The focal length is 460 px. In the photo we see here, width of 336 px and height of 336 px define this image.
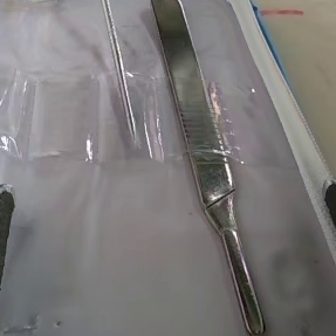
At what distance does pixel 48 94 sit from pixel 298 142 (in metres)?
0.07

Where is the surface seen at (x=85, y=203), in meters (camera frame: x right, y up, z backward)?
(-0.019, -0.008, -0.103)

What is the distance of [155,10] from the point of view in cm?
16.2

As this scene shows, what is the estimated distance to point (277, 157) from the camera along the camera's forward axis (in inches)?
4.67

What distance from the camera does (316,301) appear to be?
93mm

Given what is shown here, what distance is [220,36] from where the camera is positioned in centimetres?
15.6

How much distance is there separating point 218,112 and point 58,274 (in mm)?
64

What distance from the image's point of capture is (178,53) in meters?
0.15

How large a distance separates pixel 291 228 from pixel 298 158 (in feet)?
0.07

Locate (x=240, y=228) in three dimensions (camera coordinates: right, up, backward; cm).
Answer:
(1.6, -1.3, -10.3)

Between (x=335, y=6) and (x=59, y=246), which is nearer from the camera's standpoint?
(x=59, y=246)

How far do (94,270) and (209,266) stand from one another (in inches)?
0.93

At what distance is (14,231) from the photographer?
3.76 inches

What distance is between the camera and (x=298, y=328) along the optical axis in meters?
0.09

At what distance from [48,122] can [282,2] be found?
0.411 ft

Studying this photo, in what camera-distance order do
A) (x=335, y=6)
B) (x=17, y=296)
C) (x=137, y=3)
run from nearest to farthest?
(x=17, y=296) → (x=137, y=3) → (x=335, y=6)

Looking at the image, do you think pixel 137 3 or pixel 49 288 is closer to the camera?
pixel 49 288

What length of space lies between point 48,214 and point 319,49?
0.397ft

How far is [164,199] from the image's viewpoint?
10.6cm

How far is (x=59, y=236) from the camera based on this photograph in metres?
0.10

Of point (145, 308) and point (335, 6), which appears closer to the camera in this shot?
point (145, 308)

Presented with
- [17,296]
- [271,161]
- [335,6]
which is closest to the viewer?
[17,296]

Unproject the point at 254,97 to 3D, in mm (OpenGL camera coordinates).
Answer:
(25, 20, -134)
